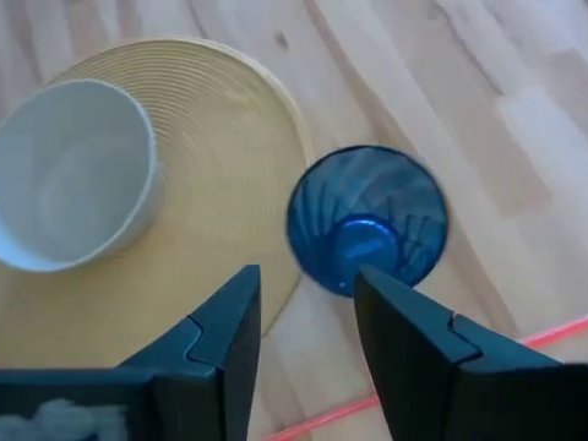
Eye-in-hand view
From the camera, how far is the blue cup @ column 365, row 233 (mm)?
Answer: Roughly 323 mm.
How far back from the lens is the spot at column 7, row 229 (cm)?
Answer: Roughly 33.8 cm.
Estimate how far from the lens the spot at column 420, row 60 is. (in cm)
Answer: Roughly 37.0 cm.
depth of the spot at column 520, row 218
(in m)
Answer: Roughly 0.321 m.
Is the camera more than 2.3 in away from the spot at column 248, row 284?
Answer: Yes.
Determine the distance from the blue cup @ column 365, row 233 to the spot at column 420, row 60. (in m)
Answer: Roughly 0.175 m.
